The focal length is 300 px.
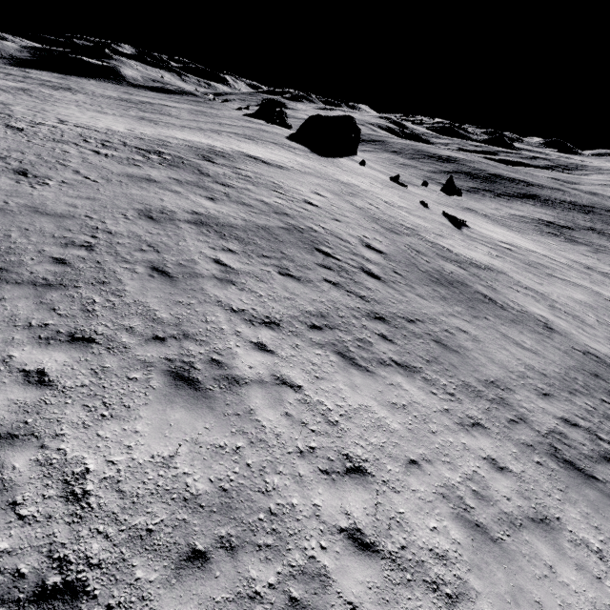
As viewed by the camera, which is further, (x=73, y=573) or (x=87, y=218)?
(x=87, y=218)

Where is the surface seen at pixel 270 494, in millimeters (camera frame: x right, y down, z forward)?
(-530, 2881, 4645)

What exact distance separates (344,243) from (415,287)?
392 centimetres

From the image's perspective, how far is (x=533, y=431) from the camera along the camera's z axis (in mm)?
8250

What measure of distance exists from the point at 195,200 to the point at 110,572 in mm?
13753

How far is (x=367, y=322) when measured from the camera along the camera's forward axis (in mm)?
9922

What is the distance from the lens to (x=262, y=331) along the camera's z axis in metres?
7.84

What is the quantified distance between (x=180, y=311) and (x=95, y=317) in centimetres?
174

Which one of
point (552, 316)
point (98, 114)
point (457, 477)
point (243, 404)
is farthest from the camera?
point (98, 114)

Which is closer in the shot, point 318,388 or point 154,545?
point 154,545

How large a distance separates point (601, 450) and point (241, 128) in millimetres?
59005

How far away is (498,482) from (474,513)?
1.29 m

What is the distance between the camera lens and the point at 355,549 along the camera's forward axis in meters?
4.43

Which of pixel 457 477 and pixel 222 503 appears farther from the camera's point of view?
pixel 457 477

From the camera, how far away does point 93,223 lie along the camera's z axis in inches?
396

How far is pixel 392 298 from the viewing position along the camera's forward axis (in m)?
11.9

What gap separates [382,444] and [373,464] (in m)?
0.57

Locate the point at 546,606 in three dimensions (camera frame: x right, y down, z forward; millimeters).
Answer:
(3775, 4714, 4766)

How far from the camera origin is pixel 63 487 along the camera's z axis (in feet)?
13.1

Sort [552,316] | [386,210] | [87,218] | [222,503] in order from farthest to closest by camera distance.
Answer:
[386,210] > [552,316] > [87,218] > [222,503]

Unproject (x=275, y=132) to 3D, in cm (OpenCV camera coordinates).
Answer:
(-541, -3205, 5681)

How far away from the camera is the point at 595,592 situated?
207 inches

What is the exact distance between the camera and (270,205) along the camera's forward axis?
1642 centimetres
